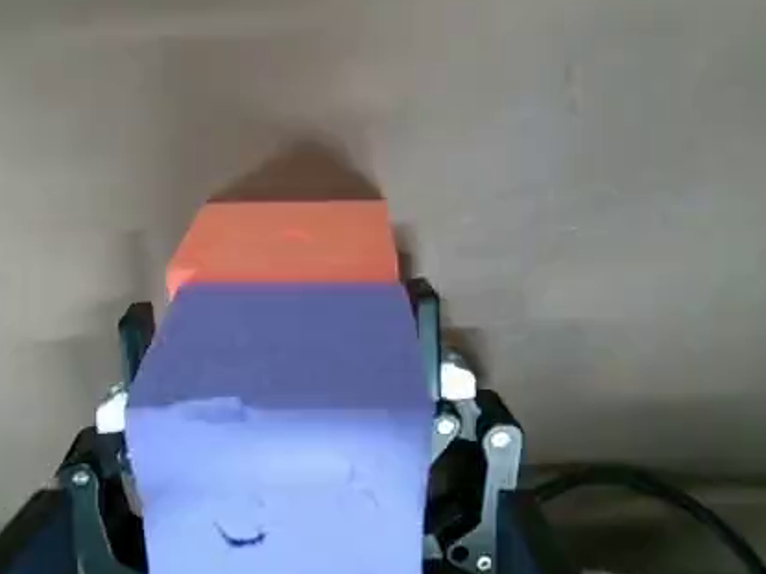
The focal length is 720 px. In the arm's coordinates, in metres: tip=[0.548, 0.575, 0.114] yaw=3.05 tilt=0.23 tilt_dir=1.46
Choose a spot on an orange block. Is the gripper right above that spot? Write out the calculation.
Orange block: at (285, 244)
Going straight down, the gripper lands at: (291, 495)
Gap right in the image: about -0.004 m
Gap up in the image: about 0.035 m
Image right, in the arm's axes = (cos(yaw), sin(yaw)) = (cos(3.05), sin(3.05)) = (-0.996, 0.091)
Image up, in the arm's axes = (-sin(yaw), cos(yaw)) = (-0.091, -0.996)
Move = gap right * image right + gap up * image up = -0.004 * (-0.996, 0.091) + 0.035 * (-0.091, -0.996) = (0.001, -0.035) m
Target = tip + move = (0.548, 0.575) + (0.001, -0.035) = (0.549, 0.540) m
Length of the move = sqrt(0.001^2 + (-0.035)^2) = 0.035 m
Lined up (within 0.02 m)? 0.035 >= 0.02, so no
